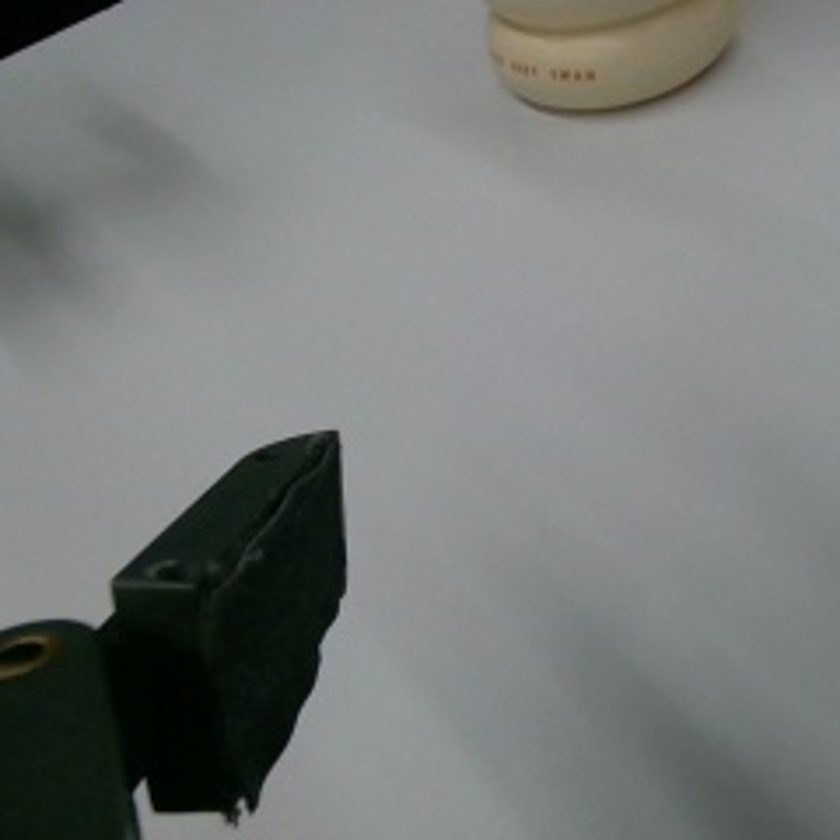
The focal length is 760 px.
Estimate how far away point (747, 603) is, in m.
0.167
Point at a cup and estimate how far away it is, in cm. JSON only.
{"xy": [610, 54], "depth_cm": 27.5}
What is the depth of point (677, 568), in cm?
17.5
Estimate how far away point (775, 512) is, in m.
0.179
